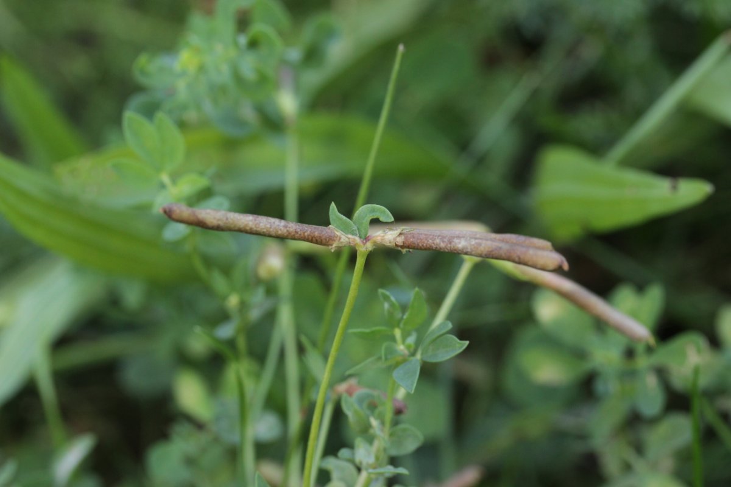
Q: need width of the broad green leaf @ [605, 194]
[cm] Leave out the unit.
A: 1.3
